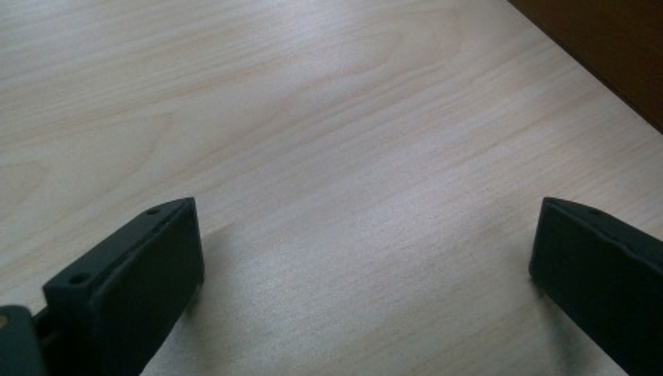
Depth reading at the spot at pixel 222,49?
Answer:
138 mm
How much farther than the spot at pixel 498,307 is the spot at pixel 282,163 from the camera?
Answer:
21 mm
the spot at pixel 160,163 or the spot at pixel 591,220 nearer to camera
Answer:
the spot at pixel 591,220
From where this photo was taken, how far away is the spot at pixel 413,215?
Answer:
106 mm
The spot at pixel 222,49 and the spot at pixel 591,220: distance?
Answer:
135 mm
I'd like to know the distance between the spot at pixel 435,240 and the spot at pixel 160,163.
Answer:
94 mm
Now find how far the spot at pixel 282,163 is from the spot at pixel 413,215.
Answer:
46 mm
